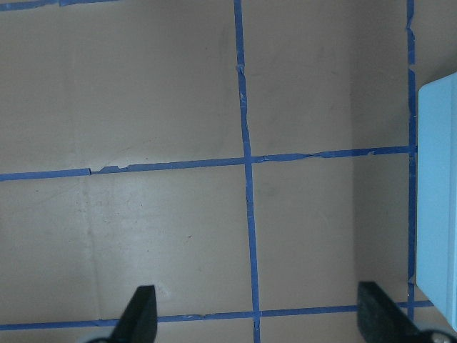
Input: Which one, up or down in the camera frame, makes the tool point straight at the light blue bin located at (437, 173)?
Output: Go up to aim at the light blue bin.
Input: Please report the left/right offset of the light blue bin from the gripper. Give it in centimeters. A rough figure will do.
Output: Looks like 26 cm right.
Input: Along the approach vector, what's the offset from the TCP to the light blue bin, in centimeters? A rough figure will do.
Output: About 28 cm.
